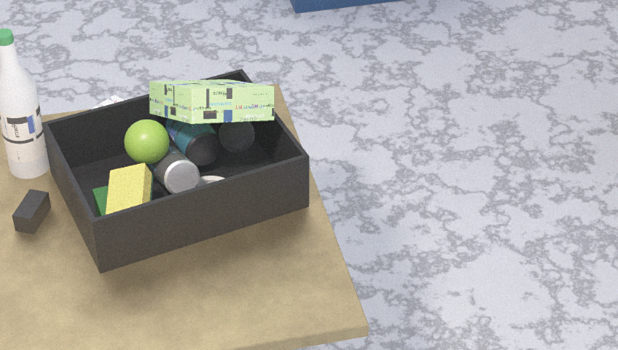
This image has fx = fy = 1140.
Operator: Depth to the bottle at (x=20, y=114), please. Use m. Digits only.
Robot: 2.1
Operator: How far are the point at (x=546, y=177) and the point at (x=216, y=80) from each other in m? Digits only.
Robot: 1.3
Operator: What is the distance between the camera and the point at (x=546, y=177) in m? Digits only.
Robot: 3.1
Operator: which one is more distant the point at (x=337, y=208) or the block at (x=31, y=211)
Robot: point at (x=337, y=208)
Operator: Camera-to-can at (x=195, y=141) range in m? Digits only.
Robot: 2.1
